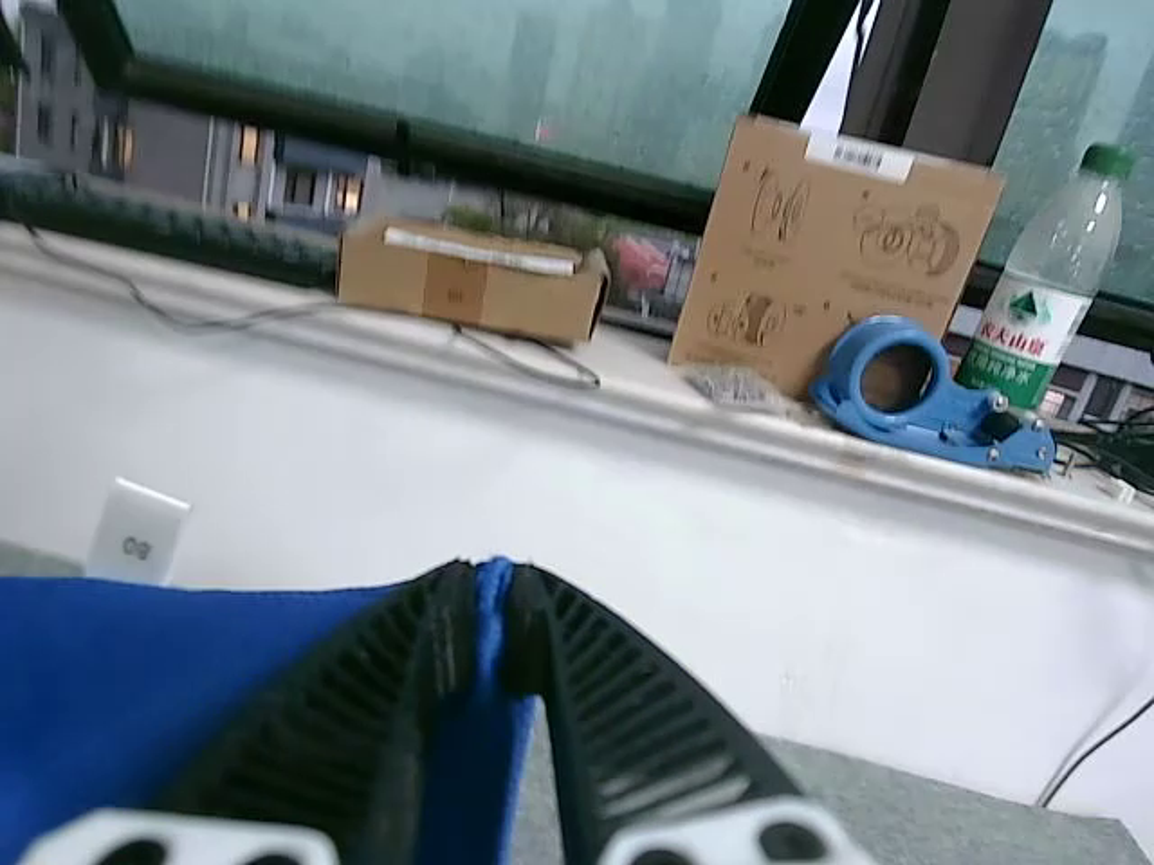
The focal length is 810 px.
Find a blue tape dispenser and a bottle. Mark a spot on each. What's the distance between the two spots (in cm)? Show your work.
Blue tape dispenser: at (960, 424), depth: about 60.3 cm
Bottle: at (1059, 260), depth: about 60.9 cm
Gap in the image plane: about 14.4 cm
Depth gap = 60.9 - 60.3 = 0.6 cm
Distance = sqrt(gap in the image plane^2 + depth gap^2) = sqrt(14.4^2 + 0.6^2) = 14.4 cm
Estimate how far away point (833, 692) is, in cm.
66.7
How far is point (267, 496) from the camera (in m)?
0.656
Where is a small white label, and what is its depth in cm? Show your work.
Position in the image: (851, 154)
Edges: (808, 143), (911, 169)
Span in pixels = sqrt((911 - 808)^2 + (169 - 143)^2) = 106 px
Real span: about 7.5 cm
Distance = focal length * real span / span in pixels = 810 * 7.5 / 106 = 57.3 cm
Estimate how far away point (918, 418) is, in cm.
59.0
